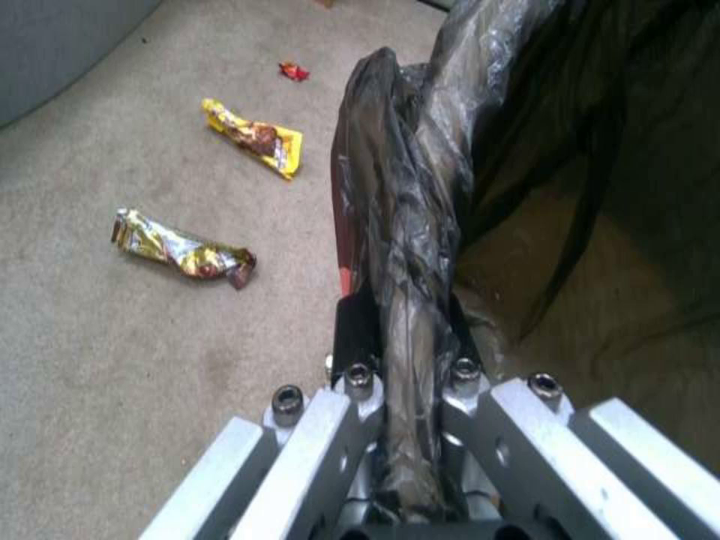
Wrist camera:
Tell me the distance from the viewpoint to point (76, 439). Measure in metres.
Approx. 0.403 m
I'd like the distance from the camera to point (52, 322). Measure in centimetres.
Approx. 45.6 cm
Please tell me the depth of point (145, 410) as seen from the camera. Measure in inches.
Approx. 17.3 in
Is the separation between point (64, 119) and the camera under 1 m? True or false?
True
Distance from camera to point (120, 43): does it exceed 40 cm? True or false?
True
